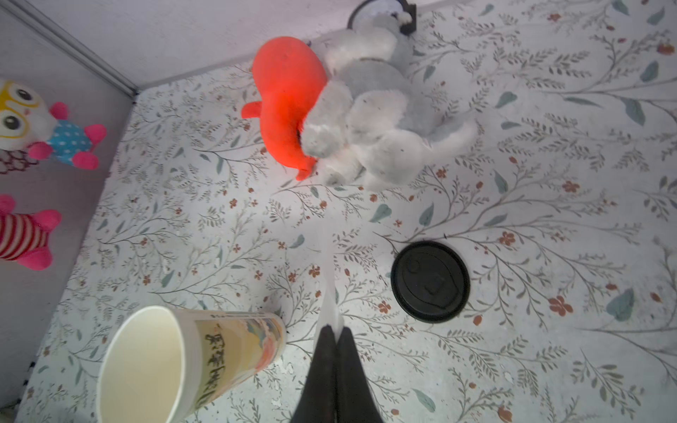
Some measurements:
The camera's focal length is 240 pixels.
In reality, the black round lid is 0.091 m wide.
